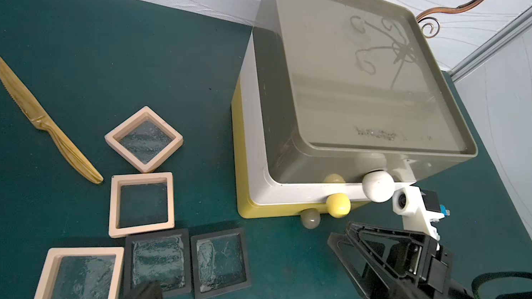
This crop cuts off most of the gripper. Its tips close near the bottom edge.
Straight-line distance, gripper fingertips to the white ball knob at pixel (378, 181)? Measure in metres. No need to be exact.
~0.16 m
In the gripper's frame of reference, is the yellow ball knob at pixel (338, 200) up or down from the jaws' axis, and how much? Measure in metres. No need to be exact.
down by 0.08 m
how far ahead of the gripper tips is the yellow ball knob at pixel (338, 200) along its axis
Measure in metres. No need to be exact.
~0.17 m
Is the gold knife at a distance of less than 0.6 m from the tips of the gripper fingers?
yes
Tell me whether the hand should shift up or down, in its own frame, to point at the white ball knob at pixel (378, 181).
down
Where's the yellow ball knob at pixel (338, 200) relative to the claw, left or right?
right
